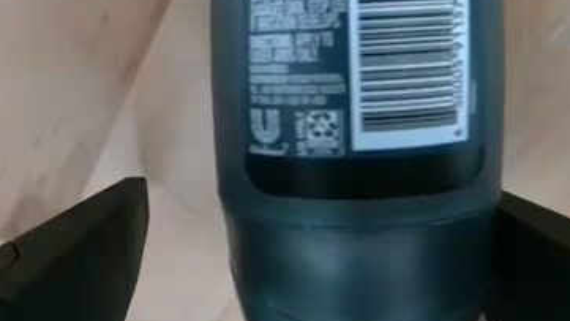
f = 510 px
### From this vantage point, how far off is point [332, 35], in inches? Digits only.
2.4

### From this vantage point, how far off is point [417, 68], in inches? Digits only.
2.5

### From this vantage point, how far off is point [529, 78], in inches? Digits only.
4.0

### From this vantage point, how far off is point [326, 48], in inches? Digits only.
2.5

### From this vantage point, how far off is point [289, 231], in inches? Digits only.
2.8

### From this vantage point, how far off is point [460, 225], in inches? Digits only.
2.9

